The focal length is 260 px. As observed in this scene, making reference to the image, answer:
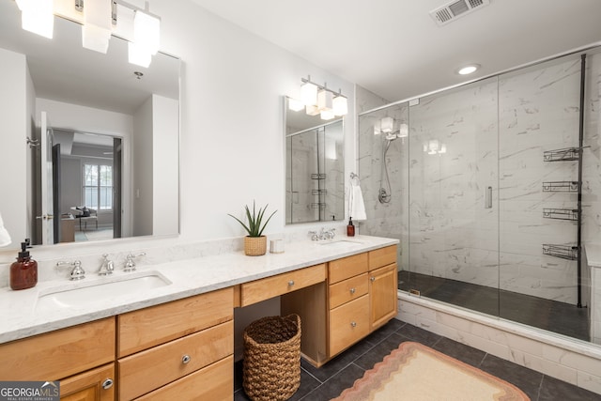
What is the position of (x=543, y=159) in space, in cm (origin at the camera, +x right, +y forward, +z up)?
(222, 236, 38)

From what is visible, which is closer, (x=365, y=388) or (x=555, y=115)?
(x=365, y=388)

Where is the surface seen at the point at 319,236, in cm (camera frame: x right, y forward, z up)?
(17, 233, -32)

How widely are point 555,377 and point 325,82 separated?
9.04 ft

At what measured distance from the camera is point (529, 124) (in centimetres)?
240

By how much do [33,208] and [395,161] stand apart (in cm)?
303

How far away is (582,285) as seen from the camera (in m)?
2.11

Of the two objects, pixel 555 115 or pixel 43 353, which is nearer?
pixel 43 353

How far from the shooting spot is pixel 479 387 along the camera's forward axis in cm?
153

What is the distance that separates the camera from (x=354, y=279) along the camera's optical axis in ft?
6.00

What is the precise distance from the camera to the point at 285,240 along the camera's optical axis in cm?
211

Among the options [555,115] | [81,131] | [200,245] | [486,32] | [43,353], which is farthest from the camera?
[555,115]

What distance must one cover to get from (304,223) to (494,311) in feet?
5.55

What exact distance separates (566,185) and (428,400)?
2162mm

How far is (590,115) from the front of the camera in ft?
6.99

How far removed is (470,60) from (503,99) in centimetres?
50

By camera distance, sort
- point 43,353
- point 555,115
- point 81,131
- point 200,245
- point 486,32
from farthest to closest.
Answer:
point 555,115
point 486,32
point 200,245
point 81,131
point 43,353

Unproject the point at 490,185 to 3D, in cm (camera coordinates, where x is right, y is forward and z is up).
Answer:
(194, 263, 15)

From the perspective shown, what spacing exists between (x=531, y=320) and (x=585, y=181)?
1195mm

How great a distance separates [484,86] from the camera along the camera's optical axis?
2.47 m

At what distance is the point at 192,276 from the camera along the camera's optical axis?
4.06 feet

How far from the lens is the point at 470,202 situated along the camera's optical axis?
2.77 metres

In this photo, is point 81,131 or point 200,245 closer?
point 81,131
